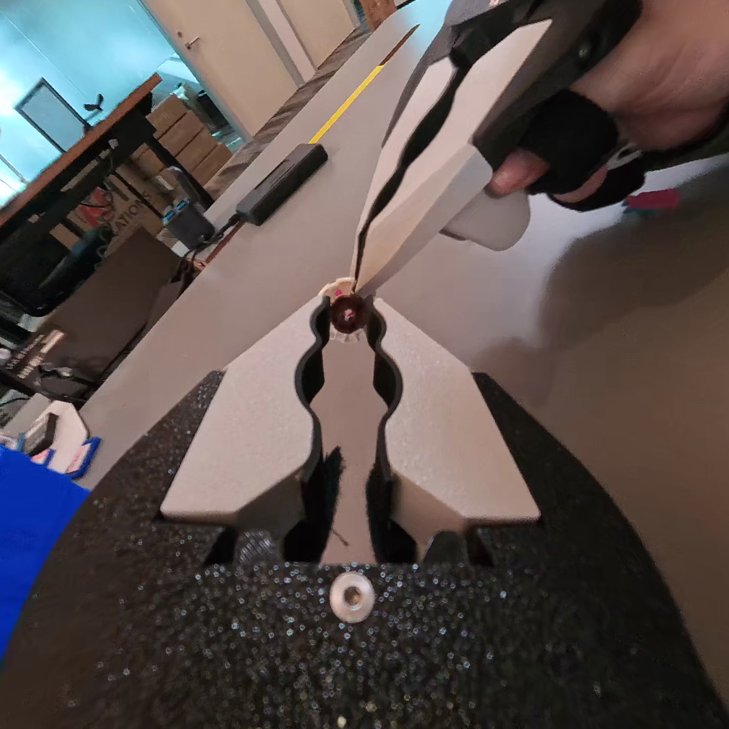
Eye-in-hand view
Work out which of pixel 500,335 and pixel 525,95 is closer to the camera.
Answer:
Pixel 525,95 is the nearer one.
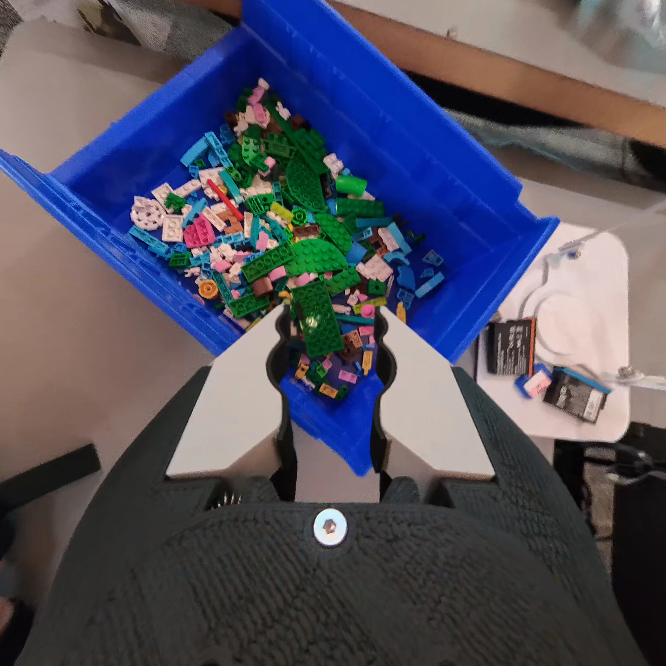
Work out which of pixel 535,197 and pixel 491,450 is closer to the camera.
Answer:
Pixel 491,450 is the nearer one.
